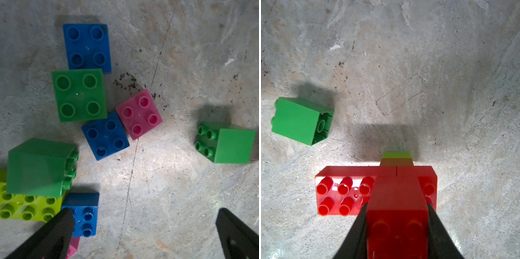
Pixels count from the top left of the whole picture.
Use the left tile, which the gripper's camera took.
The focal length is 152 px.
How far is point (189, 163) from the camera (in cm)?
17.8
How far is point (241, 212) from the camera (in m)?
0.209
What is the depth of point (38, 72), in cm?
13.0
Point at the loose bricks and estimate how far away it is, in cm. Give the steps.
Location: (80, 95)
Endpoints: (55, 97), (104, 91)
Size in pixels = √((104 - 55)² + (97 - 91)²) = 49 px
Real size ≈ 3.2 cm
Depth = focal length · real size / size in pixels = 152 · 3.2 / 49 = 9.9 cm
